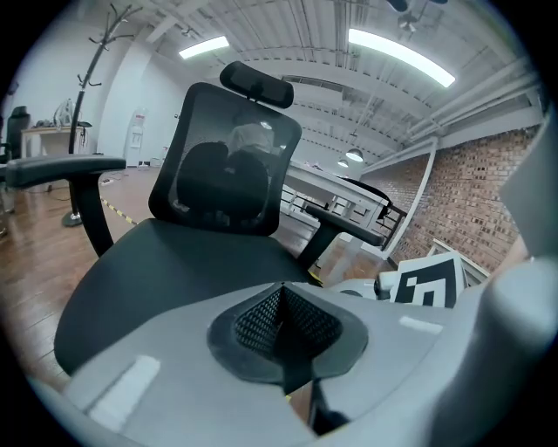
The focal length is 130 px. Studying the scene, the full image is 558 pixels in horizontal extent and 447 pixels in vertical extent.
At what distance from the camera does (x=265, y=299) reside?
8.2cm

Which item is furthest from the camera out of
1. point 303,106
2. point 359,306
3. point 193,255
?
point 303,106

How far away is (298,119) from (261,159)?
16.668 ft

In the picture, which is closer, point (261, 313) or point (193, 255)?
point (261, 313)

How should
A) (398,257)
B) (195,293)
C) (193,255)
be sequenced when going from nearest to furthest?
(195,293) < (193,255) < (398,257)

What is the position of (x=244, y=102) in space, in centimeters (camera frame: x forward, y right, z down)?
(44.3, -14.8, -50.0)

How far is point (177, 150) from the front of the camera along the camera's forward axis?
1.101 feet

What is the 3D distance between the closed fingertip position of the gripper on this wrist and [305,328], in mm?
43

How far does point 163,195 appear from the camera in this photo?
1.117ft

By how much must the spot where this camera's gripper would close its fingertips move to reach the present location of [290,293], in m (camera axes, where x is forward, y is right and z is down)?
(-0.016, 0.001, 0.004)

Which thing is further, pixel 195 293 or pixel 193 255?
pixel 193 255

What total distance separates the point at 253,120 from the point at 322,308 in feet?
2.05

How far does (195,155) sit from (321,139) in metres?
5.90

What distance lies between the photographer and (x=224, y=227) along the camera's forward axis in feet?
1.54

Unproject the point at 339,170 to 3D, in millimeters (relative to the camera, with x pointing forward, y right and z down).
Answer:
(5458, 2728, -2209)

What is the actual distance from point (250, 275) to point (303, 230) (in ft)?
6.26

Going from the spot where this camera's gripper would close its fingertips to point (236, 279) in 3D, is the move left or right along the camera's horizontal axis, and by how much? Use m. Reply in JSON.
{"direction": "left", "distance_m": 0.098}

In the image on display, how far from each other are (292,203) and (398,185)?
9.469ft

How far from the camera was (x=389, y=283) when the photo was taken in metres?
0.10

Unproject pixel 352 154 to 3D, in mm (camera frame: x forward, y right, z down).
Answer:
(3117, 2007, -1790)

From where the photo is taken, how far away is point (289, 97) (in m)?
0.50

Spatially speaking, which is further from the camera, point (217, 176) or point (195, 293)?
point (217, 176)

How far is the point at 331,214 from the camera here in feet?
1.10

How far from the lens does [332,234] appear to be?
13.92 inches

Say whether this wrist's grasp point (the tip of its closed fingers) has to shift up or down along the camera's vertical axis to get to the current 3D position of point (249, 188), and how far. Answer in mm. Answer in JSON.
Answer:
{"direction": "up", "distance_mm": 170}

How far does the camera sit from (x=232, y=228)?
1.590ft

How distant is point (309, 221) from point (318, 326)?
8.116 ft
